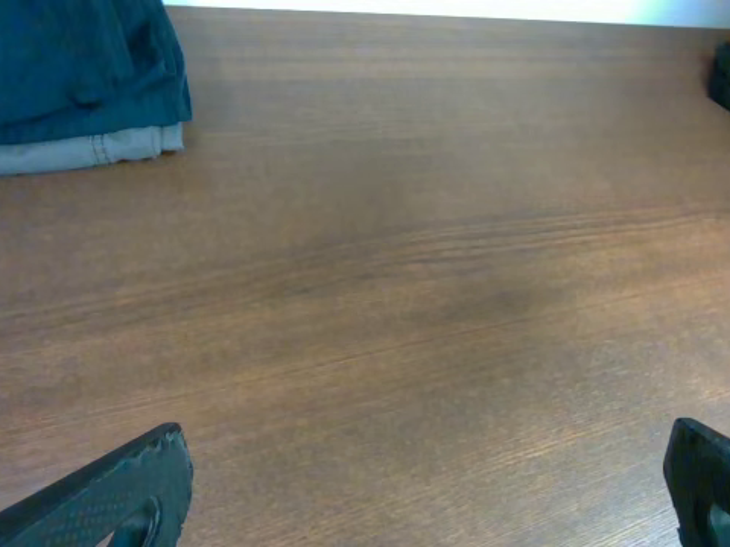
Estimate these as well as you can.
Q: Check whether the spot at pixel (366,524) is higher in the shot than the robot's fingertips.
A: no
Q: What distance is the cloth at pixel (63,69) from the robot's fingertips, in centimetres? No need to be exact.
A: 45 cm
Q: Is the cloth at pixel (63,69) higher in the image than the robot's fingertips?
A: yes
